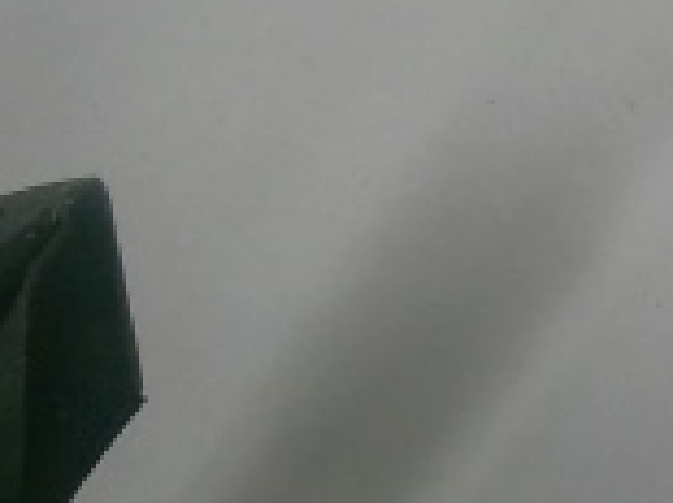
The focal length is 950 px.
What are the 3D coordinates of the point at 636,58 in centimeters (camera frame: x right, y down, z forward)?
(4.9, -3.2, 14.9)

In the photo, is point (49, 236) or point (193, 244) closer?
point (49, 236)

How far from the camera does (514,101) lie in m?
0.150

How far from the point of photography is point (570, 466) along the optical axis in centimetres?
16.0

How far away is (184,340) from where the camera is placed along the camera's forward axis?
15.6 cm

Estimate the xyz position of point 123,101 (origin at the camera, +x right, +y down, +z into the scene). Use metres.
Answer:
(-0.030, -0.022, 0.151)

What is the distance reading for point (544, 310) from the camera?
0.156 meters

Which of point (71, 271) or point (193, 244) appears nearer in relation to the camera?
point (71, 271)

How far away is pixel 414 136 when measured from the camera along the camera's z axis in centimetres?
15.1

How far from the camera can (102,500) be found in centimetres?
16.0

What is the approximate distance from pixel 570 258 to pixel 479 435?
1.35 inches

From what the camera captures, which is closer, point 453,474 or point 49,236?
point 49,236

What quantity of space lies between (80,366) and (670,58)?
0.351ft

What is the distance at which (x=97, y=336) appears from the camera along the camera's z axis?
0.090 meters

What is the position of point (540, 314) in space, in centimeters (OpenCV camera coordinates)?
(3.4, 1.1, 15.6)

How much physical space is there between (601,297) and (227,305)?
6.1cm

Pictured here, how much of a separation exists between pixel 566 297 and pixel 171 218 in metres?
0.064

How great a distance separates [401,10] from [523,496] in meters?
0.084

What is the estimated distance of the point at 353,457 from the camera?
16.0 cm

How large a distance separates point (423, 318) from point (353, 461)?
0.027 meters

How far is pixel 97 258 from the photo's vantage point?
0.293ft
